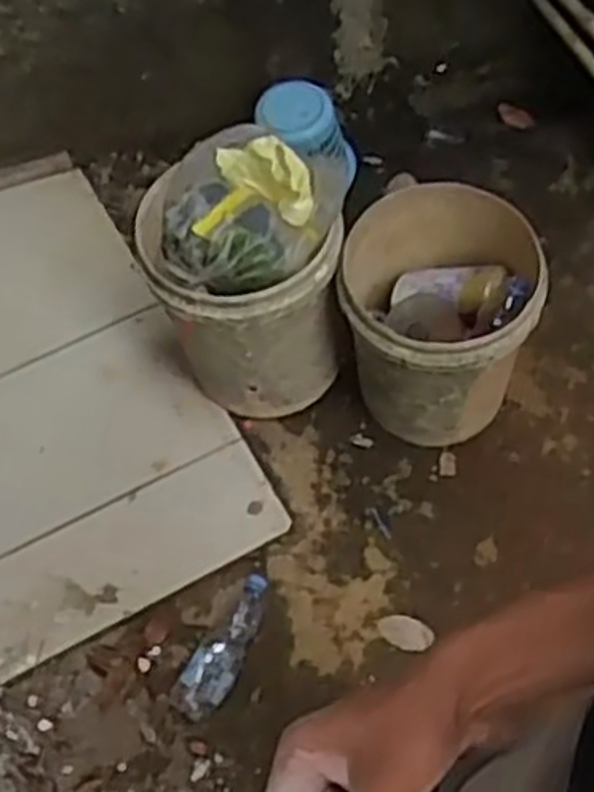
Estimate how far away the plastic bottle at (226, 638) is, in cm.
153.8
